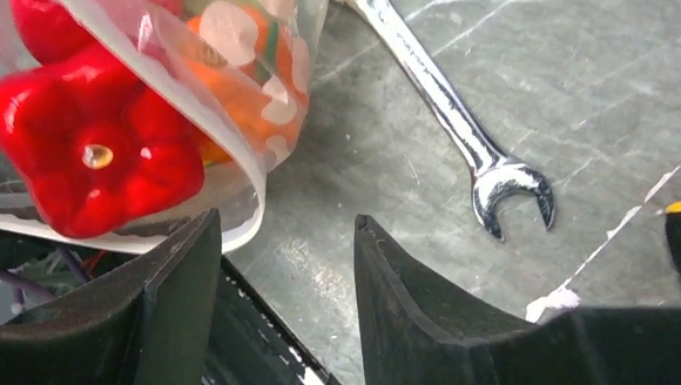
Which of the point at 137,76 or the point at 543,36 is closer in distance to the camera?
the point at 137,76

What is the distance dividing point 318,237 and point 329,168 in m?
0.045

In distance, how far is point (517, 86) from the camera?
0.298 m

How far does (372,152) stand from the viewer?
1.064ft

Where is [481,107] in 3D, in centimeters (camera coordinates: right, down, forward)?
(8.3, -5.1, 30.4)

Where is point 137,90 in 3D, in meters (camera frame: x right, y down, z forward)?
(-0.078, -0.039, 0.188)

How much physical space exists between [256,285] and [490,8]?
0.755ft

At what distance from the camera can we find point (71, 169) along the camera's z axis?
0.596 feet

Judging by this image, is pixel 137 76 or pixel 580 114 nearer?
pixel 137 76

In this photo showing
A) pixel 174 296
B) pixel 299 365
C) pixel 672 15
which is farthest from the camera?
pixel 299 365

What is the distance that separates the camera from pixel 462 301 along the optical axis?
0.284ft

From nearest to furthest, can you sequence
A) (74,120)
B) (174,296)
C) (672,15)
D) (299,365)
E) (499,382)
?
(499,382) < (174,296) < (74,120) < (672,15) < (299,365)

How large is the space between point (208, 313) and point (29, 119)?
102 millimetres

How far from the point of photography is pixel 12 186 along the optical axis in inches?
9.77

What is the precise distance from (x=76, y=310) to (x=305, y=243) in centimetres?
26.0

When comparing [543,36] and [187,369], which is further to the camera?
[543,36]

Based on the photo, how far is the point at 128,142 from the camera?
19.1 centimetres

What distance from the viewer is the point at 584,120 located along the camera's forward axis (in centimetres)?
28.6

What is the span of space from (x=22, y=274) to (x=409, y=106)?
33.6 centimetres

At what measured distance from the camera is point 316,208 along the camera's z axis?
0.334m

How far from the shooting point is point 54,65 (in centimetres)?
17.8

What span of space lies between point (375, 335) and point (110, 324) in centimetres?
4.9

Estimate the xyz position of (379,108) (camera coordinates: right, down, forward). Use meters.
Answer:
(0.025, -0.054, 0.324)
